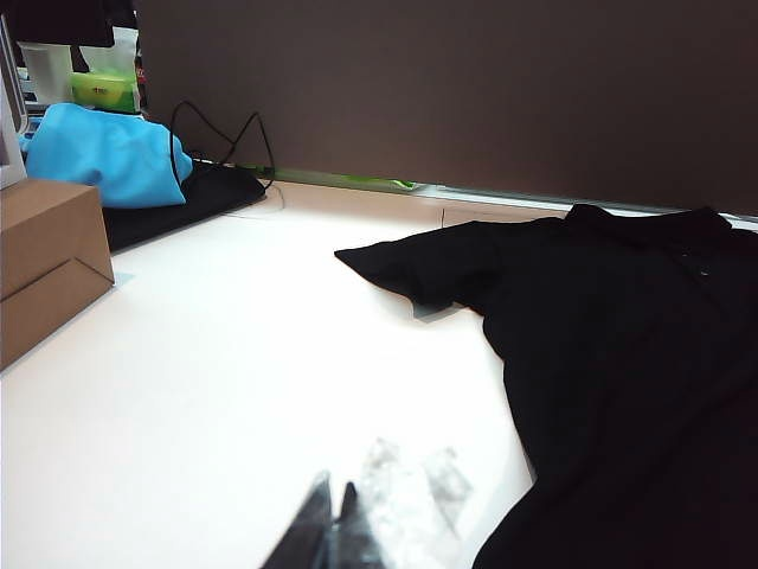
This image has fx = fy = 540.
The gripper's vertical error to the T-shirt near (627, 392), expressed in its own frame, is 159 mm down.
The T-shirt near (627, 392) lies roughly 319 mm from the fingertips.
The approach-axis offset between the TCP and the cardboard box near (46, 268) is 280 mm.
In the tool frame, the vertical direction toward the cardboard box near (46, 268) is down.
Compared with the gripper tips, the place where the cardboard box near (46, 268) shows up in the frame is higher.
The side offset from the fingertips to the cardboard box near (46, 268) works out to 240 mm left.
